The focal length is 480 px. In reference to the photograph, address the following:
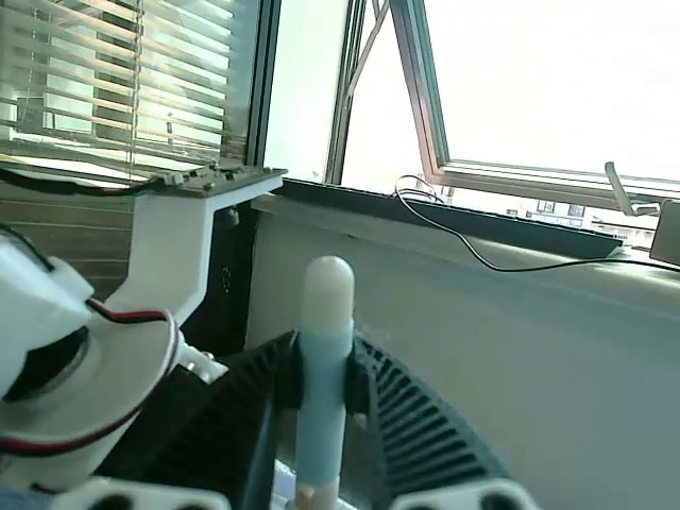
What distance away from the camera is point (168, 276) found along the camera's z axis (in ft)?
0.50

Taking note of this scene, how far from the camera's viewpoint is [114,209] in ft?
2.16

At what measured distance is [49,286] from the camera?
0.11 meters

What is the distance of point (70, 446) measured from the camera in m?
0.11

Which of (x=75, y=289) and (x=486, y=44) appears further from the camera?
(x=486, y=44)

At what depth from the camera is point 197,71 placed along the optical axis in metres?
0.71

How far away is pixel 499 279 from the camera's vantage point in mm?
483

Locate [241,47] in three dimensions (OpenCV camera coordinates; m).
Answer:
(-0.172, -0.324, 0.747)

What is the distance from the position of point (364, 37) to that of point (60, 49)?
52.2 centimetres

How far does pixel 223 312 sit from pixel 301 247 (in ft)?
0.66

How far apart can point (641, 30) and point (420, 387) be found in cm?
83.7

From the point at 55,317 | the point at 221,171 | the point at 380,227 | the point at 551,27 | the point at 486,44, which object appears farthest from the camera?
the point at 486,44

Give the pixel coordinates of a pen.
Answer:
(326,308)

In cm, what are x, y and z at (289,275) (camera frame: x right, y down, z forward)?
(-9.5, 3.0, 72.0)

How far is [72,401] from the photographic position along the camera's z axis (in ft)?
0.39

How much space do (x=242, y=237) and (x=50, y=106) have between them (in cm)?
31.0

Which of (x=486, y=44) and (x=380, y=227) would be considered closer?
(x=380, y=227)

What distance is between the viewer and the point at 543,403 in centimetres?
45.9
